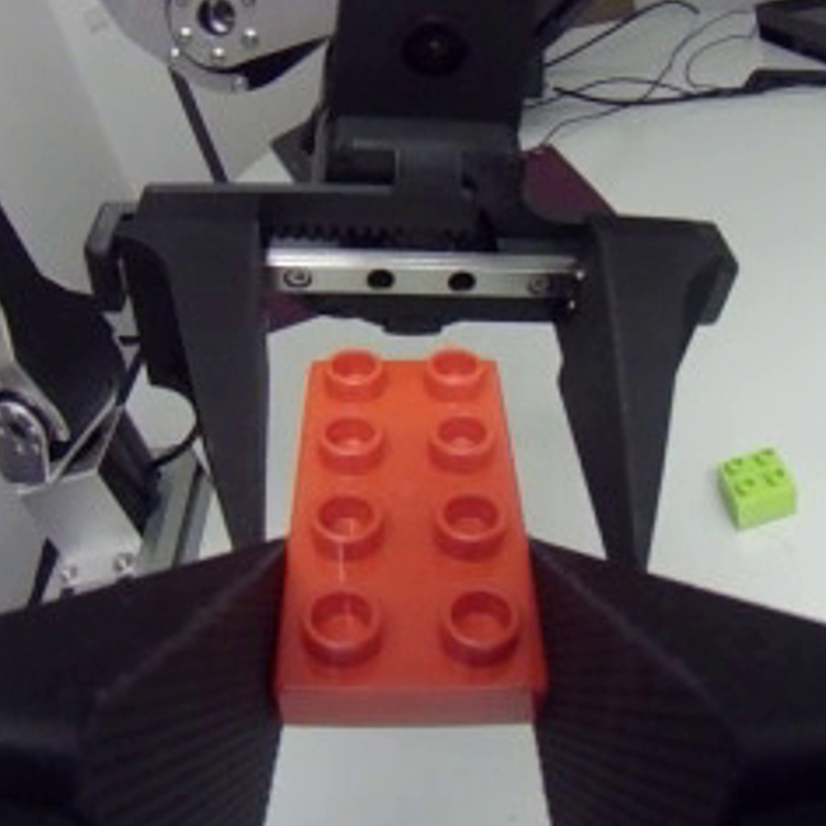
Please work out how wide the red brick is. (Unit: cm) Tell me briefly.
I'd estimate 3.1 cm.
